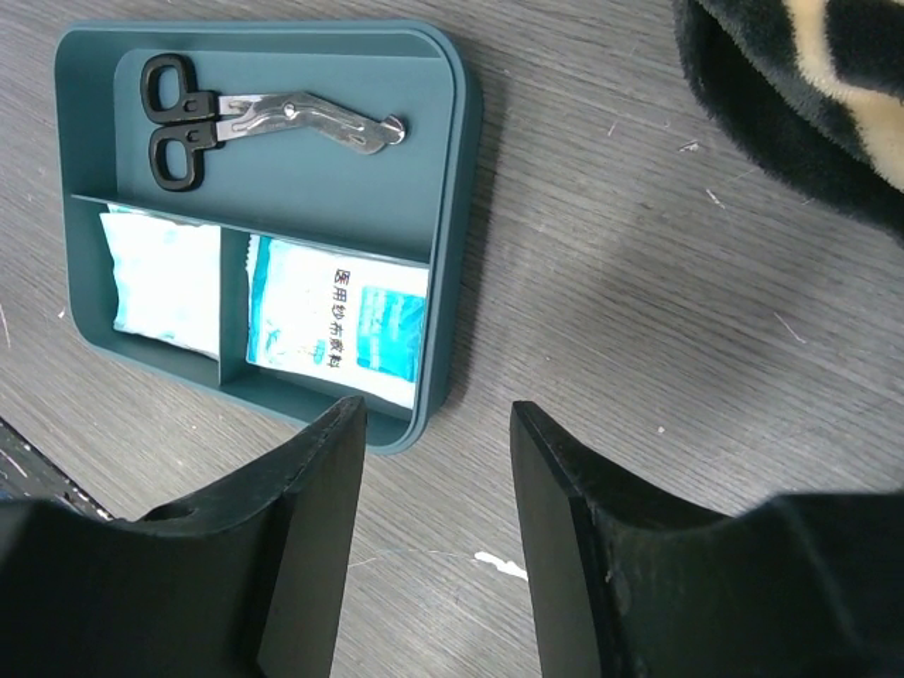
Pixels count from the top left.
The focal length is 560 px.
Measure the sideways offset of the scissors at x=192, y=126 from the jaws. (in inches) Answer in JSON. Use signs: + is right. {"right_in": -4.5}
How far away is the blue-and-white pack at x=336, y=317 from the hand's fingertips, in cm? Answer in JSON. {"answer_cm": 10.2}
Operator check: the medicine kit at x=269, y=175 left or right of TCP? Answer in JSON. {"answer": "left"}
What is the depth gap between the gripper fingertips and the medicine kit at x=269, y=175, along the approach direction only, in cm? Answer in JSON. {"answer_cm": 13.7}
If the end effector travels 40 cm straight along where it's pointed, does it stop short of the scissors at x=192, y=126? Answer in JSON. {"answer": false}
